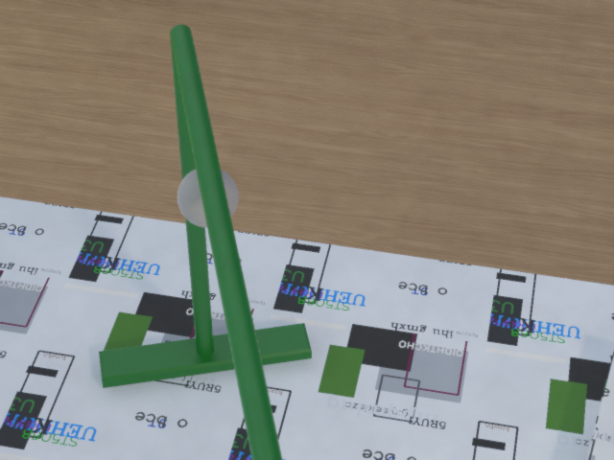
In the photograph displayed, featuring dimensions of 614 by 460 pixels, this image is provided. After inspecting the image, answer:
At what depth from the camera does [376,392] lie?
3.409ft

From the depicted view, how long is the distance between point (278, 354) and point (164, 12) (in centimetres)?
161.4

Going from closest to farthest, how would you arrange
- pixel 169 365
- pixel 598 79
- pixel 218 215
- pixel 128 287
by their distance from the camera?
pixel 218 215 < pixel 169 365 < pixel 128 287 < pixel 598 79

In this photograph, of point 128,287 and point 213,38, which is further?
point 213,38

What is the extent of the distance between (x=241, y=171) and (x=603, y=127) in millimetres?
619

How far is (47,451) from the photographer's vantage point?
3.280 feet

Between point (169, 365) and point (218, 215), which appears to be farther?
point (169, 365)

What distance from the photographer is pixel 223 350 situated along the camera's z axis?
3.454 feet

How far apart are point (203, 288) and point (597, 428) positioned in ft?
0.98

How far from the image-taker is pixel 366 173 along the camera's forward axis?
2.25 m

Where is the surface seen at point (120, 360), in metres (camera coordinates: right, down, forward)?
(-0.141, 0.099, 1.045)

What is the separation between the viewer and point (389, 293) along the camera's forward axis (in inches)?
43.76

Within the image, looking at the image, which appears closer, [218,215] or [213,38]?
[218,215]

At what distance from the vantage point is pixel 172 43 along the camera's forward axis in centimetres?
83.5

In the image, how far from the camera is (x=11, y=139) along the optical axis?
2.31 metres

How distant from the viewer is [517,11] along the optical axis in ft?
8.44

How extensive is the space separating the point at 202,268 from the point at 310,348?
12.4 centimetres

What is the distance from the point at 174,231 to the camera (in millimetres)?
1162

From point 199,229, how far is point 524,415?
28.2 cm

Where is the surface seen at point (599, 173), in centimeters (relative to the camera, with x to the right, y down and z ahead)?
(47.7, -9.2, 225.1)

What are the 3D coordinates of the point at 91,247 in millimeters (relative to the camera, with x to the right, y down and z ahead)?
(-179, 15, 1148)

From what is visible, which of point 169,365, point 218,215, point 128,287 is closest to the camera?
point 218,215

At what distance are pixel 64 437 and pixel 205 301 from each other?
144 millimetres
